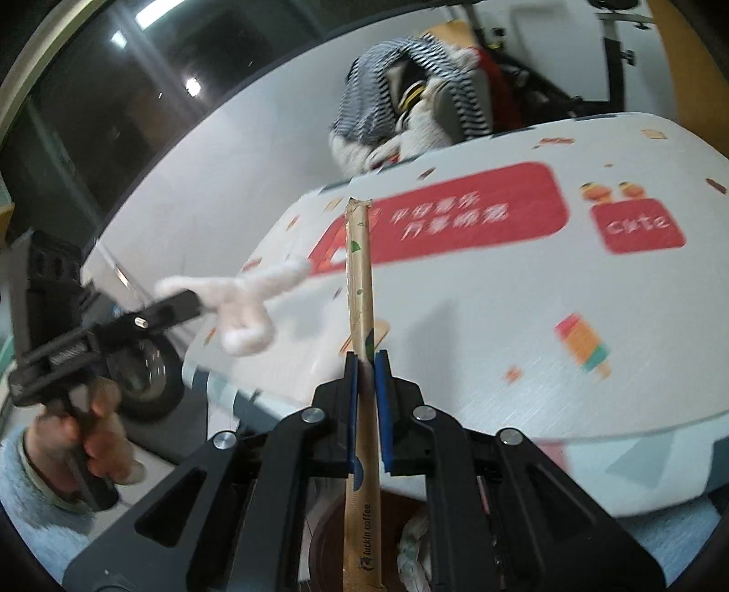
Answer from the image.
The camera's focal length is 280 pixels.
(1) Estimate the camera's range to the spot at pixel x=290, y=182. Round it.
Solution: The z-distance from the camera to the spot at pixel x=290, y=182 is 1.11 m.
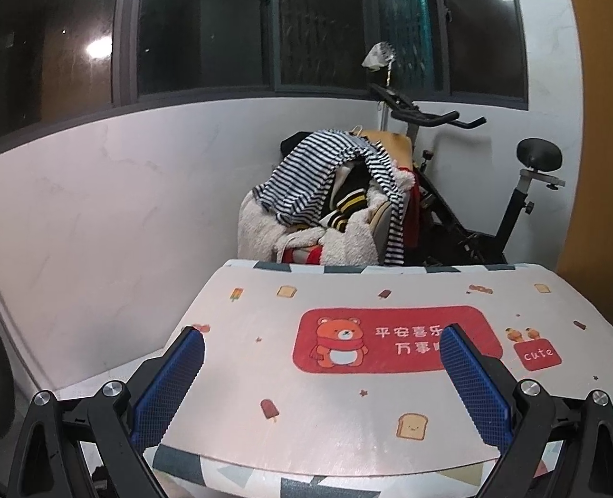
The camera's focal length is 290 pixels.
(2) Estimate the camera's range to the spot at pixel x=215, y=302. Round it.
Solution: The z-distance from the camera to the spot at pixel x=215, y=302 is 0.62 m.
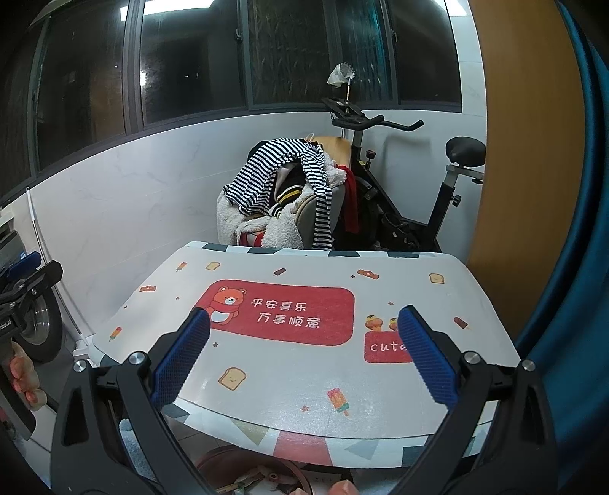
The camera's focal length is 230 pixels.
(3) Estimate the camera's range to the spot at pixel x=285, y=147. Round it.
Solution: The z-distance from the camera to the spot at pixel x=285, y=147 is 0.98 m.
